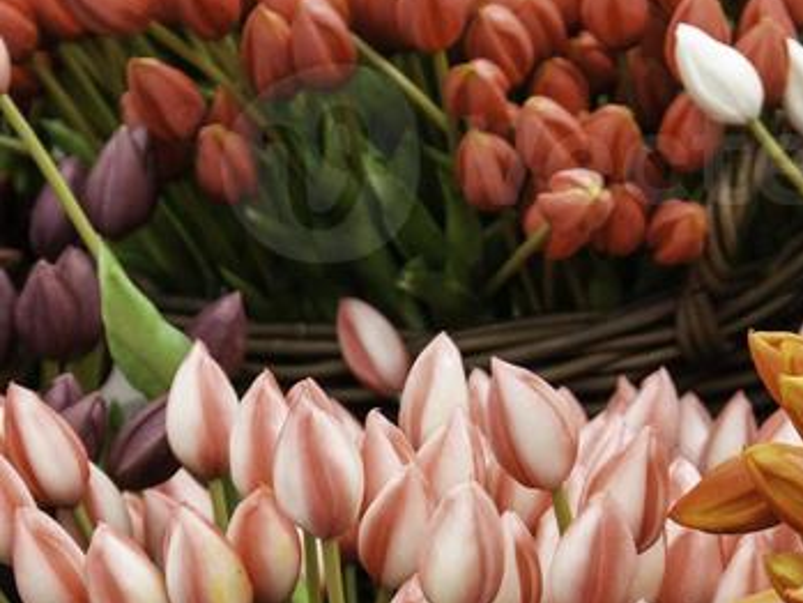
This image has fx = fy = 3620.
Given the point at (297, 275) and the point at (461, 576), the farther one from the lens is the point at (297, 275).
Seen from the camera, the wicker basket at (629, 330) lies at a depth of 1.8 m.
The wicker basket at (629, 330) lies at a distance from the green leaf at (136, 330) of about 0.3 m.
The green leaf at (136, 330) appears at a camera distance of 1.6 m.
